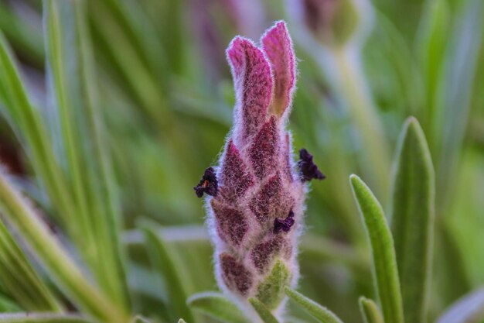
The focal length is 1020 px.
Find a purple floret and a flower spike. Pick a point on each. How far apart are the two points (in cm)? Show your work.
Purple floret: at (308, 167), depth ≈ 11.8 cm
Flower spike: at (257, 177), depth ≈ 10.9 cm
Difference across the image ≈ 0.6 cm
Depth difference = 11.8 - 10.9 = 0.9 cm
Straight-line distance = √(difference across the image² + depth difference²) = √(0.6² + 0.9²) = 1.1 cm
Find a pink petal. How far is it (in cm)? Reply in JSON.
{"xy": [250, 84], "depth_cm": 10.8}
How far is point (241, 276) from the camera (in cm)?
11.3
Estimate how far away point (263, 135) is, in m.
0.11
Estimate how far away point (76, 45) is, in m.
0.15
